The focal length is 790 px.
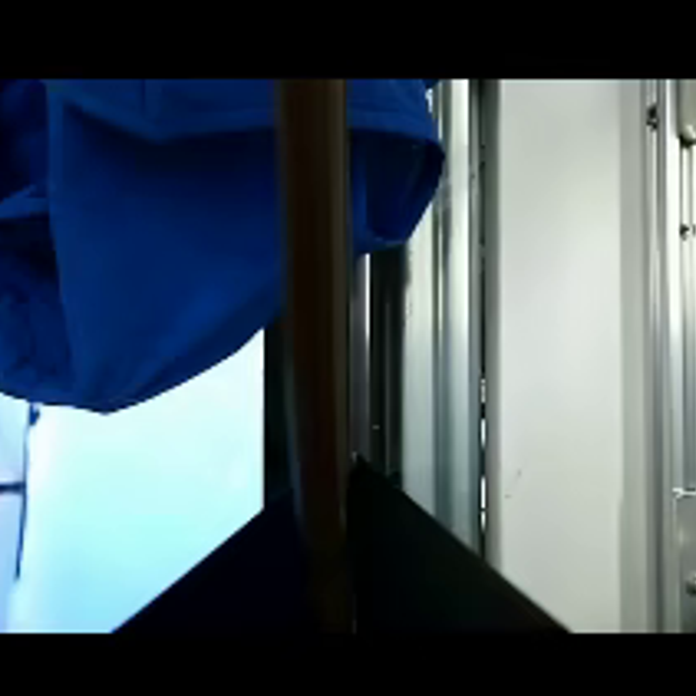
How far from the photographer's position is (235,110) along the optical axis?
25.5 centimetres

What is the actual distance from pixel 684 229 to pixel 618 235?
0.107 ft

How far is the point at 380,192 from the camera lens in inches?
10.38

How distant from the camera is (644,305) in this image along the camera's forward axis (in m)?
0.370

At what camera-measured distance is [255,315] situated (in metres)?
0.285

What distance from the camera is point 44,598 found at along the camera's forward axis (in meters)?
0.304

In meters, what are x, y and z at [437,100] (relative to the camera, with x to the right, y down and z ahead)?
(0.039, -0.108, 0.349)

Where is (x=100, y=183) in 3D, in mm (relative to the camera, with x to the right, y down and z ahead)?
(-78, -52, 248)

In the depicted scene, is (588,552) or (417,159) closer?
(417,159)

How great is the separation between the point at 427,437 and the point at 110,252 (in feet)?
0.523

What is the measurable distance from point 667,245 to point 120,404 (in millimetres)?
255

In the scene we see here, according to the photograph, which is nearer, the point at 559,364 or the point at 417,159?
the point at 417,159

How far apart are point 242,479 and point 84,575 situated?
0.072 m

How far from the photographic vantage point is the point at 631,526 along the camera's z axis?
36.8 centimetres

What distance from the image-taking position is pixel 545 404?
0.358 m

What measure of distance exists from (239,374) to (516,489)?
0.134 metres

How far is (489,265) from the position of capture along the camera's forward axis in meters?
0.353

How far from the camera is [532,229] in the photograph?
14.10 inches

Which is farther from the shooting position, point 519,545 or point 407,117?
point 519,545

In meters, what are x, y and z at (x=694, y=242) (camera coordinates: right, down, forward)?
(0.161, -0.049, 0.374)

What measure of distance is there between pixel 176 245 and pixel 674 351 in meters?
0.236
